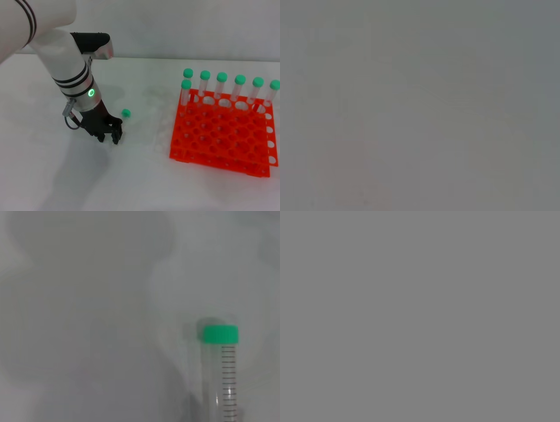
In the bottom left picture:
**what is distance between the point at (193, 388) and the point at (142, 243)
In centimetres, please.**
Approximately 9.9 cm.

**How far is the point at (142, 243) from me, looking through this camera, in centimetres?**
Close to 20.3 cm.

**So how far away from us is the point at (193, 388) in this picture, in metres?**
Its depth is about 0.198 m.

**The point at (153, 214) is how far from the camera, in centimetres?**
The camera is 20.6 cm from the point at (153, 214).

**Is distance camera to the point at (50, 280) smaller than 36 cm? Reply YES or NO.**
YES.

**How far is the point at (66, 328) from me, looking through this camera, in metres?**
Estimated at 0.191 m.

